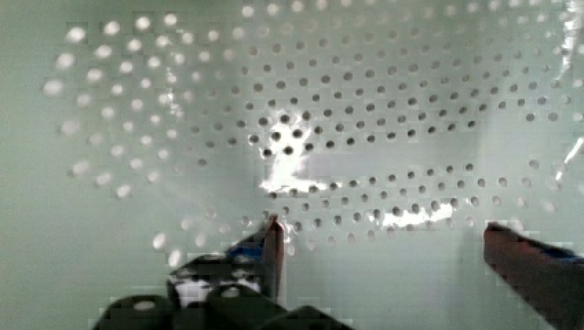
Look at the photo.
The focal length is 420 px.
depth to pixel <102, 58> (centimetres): 18
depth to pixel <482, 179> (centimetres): 18
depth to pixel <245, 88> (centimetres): 19
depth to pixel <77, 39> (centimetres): 19
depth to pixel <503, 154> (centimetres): 18
